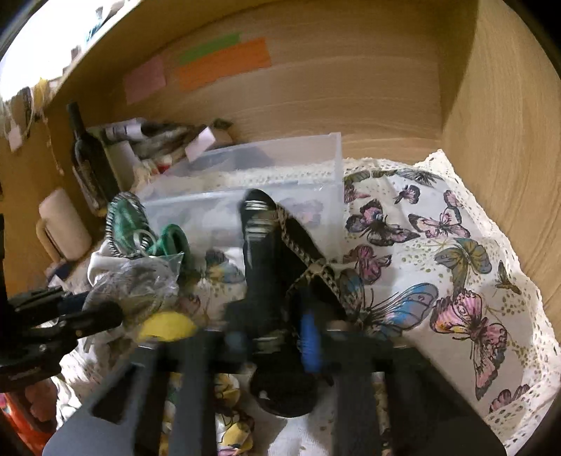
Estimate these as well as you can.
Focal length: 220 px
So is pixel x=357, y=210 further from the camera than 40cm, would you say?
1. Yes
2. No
2.
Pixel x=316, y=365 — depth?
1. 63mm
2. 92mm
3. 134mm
1.
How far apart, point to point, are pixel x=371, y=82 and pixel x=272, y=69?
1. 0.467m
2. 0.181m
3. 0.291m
2.
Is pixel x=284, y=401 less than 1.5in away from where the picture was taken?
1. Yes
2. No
2.
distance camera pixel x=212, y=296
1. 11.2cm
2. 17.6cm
2.
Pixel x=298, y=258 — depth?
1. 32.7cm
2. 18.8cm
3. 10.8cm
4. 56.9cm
3.
